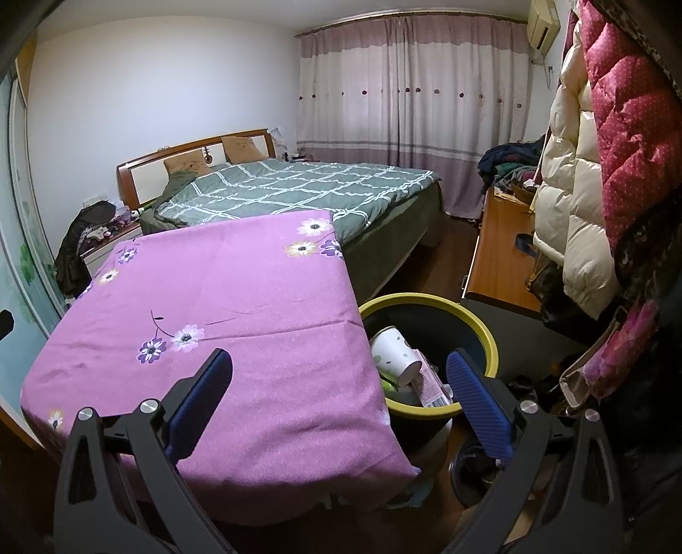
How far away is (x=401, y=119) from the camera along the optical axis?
8.476 feet

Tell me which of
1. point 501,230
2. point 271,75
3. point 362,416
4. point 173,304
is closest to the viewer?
point 362,416

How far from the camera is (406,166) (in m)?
2.824

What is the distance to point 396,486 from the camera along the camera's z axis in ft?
0.589

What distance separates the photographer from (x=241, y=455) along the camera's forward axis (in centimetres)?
17.7

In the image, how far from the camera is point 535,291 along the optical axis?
1.961 feet

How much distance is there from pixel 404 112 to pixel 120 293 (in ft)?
10.232

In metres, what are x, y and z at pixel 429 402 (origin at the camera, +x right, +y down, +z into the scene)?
(0.142, 0.195, 0.359)

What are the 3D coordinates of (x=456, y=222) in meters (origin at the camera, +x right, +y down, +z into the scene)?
(1.325, -0.629, 2.690)

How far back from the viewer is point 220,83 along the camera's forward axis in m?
2.093

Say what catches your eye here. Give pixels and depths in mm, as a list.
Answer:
- pink carton (433, 386): 371 mm
- white paper cup (394, 350): 393 mm
- wooden desk (499, 256): 807 mm

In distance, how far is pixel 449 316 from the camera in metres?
0.416

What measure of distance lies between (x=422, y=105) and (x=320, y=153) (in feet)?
5.029

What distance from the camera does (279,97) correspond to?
9.274ft

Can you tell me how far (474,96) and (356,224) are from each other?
239.6 centimetres

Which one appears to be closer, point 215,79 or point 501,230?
point 501,230

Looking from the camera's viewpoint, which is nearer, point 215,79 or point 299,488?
point 299,488

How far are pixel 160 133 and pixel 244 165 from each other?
98.6cm
